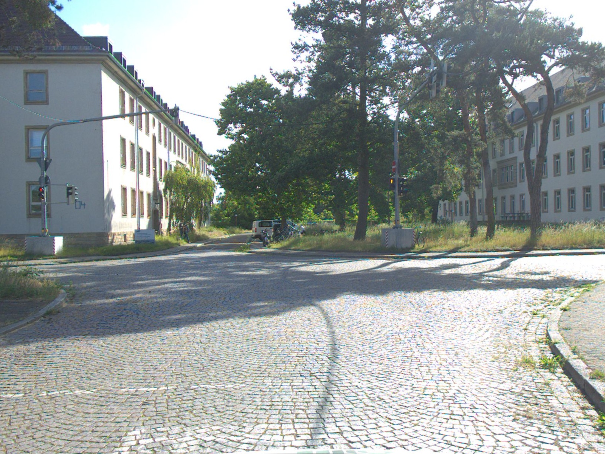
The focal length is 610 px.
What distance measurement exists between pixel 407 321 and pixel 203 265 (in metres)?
14.4

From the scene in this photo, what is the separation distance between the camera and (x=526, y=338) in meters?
8.21

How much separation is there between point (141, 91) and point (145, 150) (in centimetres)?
537

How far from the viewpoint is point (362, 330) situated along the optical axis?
8.61 m

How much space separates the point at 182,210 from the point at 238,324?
52236 mm

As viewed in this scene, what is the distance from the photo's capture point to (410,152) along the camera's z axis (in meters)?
32.2

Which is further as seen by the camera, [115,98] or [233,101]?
[233,101]

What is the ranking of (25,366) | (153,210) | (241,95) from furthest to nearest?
(153,210)
(241,95)
(25,366)

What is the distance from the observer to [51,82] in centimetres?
3994

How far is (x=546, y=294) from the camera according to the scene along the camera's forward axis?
41.8 ft

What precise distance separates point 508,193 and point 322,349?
238 feet

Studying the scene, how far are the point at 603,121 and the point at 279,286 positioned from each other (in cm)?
4853

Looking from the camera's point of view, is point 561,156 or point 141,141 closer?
point 141,141

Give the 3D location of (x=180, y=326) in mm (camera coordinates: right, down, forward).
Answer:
(-1796, 1401, 9064)

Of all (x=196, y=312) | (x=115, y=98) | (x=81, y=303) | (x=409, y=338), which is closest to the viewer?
(x=409, y=338)

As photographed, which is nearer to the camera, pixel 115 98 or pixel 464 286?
pixel 464 286

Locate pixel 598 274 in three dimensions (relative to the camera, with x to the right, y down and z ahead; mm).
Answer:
(8238, 1253, 16878)

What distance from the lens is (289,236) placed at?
42209 millimetres

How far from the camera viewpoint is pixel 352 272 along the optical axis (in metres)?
18.5

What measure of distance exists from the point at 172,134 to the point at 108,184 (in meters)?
27.0

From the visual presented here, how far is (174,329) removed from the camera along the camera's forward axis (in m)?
8.95

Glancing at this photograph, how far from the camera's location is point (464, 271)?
1814cm

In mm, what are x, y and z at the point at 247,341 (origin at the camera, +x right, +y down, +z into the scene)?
(-705, 1394, 7815)
